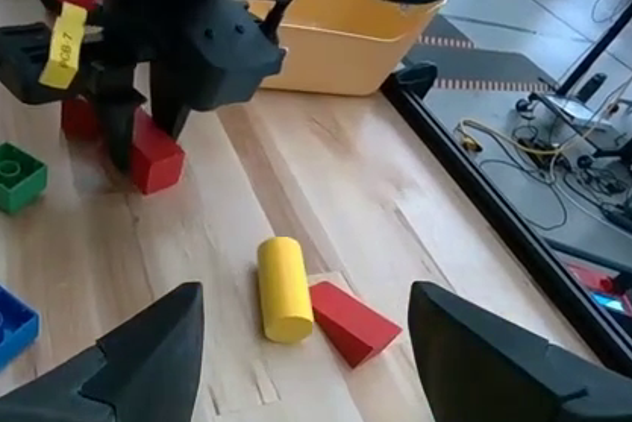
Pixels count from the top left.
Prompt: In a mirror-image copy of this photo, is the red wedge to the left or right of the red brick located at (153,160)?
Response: left

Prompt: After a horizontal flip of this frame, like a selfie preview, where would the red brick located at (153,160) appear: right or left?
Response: right

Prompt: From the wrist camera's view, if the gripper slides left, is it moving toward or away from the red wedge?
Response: away from

